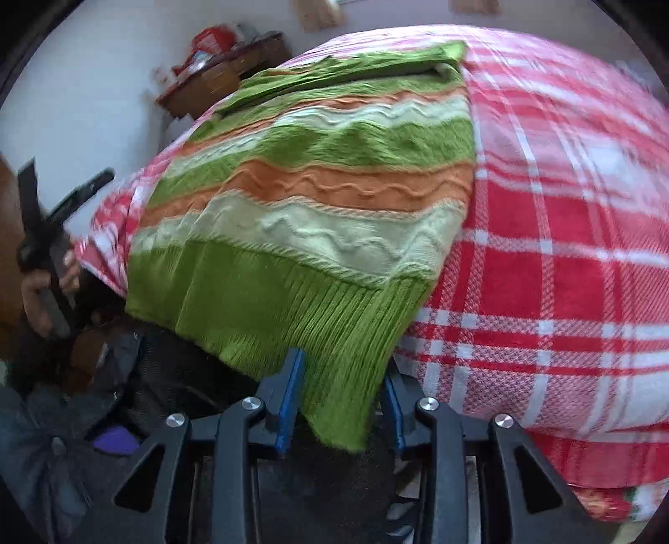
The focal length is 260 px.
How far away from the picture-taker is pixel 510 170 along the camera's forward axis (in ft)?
0.355

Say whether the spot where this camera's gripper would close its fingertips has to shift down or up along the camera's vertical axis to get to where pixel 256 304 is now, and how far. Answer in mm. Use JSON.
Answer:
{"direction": "up", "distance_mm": 27}

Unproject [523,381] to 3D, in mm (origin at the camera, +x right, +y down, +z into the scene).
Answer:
(73, 36, 76)

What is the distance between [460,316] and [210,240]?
164mm

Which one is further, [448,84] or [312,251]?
[448,84]

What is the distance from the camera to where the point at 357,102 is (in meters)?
0.183

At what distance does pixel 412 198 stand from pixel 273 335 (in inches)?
3.98

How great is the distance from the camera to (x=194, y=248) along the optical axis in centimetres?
17.6

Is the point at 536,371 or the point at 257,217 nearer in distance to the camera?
the point at 536,371

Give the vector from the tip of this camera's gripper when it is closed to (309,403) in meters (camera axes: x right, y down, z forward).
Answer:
(-0.014, 0.017, -0.019)

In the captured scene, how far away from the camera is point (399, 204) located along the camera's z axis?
121 millimetres

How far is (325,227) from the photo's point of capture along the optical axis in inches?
5.32

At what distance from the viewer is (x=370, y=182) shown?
0.134 m

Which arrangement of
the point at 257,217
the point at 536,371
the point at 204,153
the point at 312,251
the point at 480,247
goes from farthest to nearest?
the point at 204,153
the point at 257,217
the point at 312,251
the point at 480,247
the point at 536,371

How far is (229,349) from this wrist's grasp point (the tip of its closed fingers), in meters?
0.069

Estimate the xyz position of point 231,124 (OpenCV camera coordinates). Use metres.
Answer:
(-0.146, -0.226, 0.281)

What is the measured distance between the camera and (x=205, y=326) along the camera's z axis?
0.165 metres

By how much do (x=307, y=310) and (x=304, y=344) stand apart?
0.017 metres

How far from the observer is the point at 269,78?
35.6 centimetres

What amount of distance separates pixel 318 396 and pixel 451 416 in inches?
2.39

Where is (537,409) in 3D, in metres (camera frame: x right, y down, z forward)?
(0.078, 0.047, 0.069)

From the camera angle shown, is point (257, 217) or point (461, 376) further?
point (257, 217)

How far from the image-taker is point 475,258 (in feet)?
0.333

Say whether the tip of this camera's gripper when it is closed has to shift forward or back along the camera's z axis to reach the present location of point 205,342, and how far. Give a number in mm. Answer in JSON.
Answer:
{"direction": "forward", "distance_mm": 34}

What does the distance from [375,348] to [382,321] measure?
1.1 centimetres

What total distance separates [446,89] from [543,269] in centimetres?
17.6

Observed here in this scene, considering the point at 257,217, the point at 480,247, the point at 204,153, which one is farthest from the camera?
the point at 204,153
